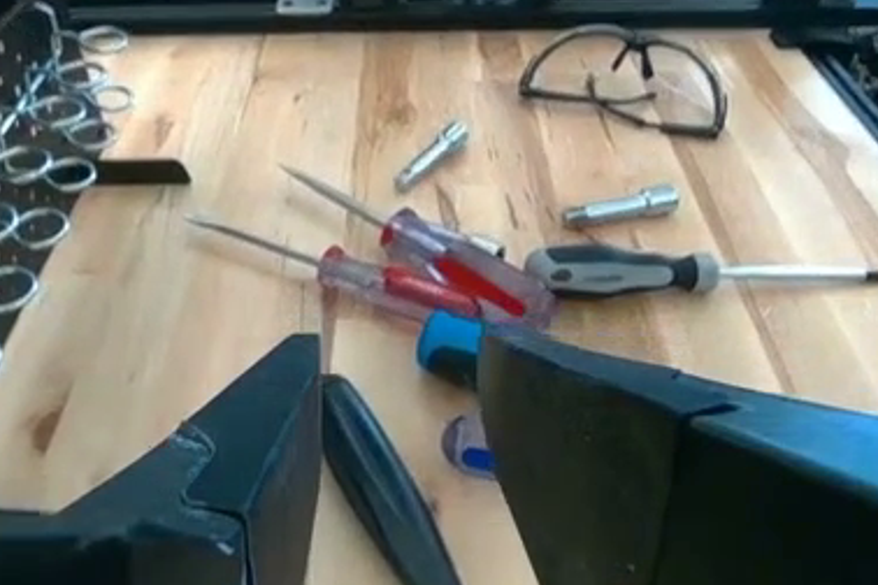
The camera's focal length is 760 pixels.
Determine whether the black-handled screwdriver at x=370, y=474 is within 0.56 metres of the end-effector fingertips. Return a boolean.
true
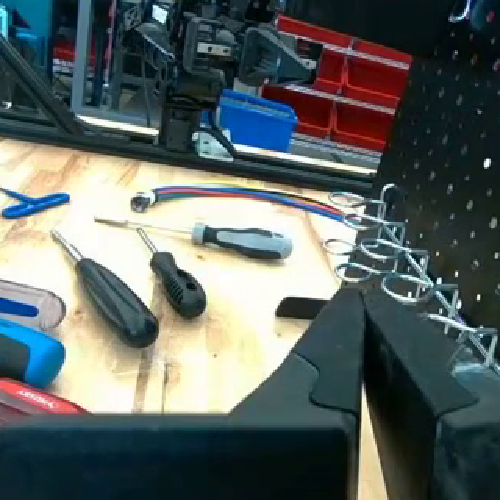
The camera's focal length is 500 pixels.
Determine whether the black-handled screwdriver at x=117, y=305 is within 0.1 metres of the end-effector fingertips. Return a boolean.
false
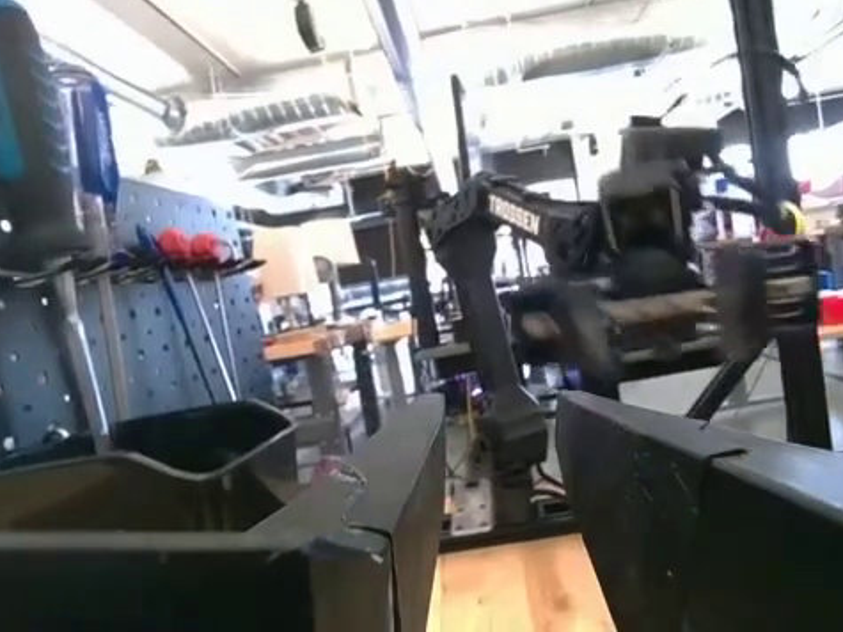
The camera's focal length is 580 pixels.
Determine whether the screwdriver at x=2, y=63 is within 0.4 metres of the end-effector fingertips. Return a boolean.
true
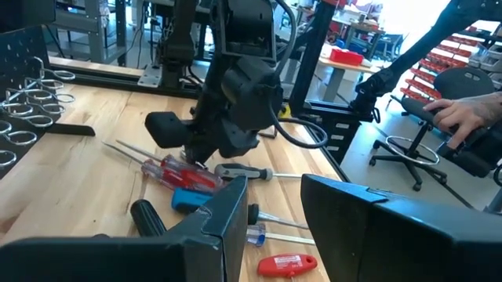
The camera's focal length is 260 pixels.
Determine whether the ribbed black handle at x=147, y=219 is within 0.16 metres of the end-effector fingertips. Return a boolean.
false
